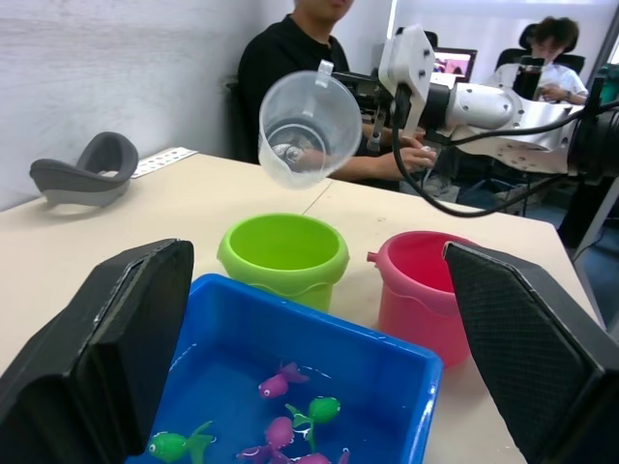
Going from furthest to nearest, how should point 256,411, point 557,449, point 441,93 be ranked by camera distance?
point 441,93 > point 256,411 > point 557,449

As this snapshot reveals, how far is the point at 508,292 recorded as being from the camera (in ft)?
0.240

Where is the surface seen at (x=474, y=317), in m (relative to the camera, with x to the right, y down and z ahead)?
(0.038, 0.020, 0.085)

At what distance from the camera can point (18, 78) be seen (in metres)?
0.574

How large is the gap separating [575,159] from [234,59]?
882 millimetres

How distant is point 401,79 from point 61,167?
1.642 feet

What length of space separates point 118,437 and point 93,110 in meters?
0.769

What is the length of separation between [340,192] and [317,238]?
325mm

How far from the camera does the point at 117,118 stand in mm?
740

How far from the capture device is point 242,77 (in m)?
0.975

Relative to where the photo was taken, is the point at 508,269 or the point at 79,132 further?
the point at 79,132

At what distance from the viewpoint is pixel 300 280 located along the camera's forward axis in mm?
319

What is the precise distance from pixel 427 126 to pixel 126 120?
61.9 centimetres

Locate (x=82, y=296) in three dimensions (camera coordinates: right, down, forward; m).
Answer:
(-0.039, 0.011, 0.065)

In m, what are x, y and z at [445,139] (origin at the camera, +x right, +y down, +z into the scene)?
(0.144, -0.095, 0.396)

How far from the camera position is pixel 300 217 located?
41.4cm

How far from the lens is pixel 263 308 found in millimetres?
303

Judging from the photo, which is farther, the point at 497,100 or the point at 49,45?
the point at 49,45

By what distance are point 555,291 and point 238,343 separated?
0.963ft

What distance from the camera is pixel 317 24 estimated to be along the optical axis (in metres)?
0.944

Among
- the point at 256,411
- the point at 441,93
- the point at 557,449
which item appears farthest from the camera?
the point at 441,93

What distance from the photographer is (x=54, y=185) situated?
567mm

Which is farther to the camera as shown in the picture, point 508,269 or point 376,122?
point 376,122
